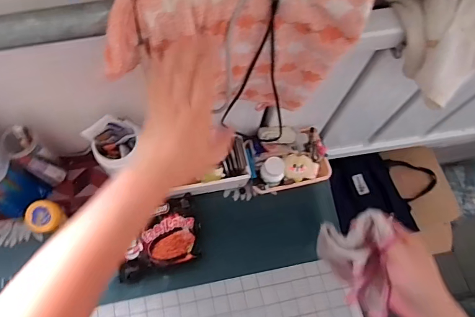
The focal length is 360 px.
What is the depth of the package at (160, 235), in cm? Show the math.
Opposite edges: (192, 197), (120, 282)
Actual size ~ 22.3 cm
Size in the image = sqrt((192 - 120)**2 + (282 - 197)**2) = 111 px
Distance = focal length * actual size / size in the image = 360 * 22.3 / 111 = 72.3 cm
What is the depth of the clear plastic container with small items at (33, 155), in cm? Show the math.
Opposite edges: (6, 129), (59, 184)
Actual size ~ 15.3 cm
Size in the image = sqrt((59 - 6)**2 + (184 - 129)**2) = 76 px
Distance = focal length * actual size / size in the image = 360 * 15.3 / 76 = 72.5 cm
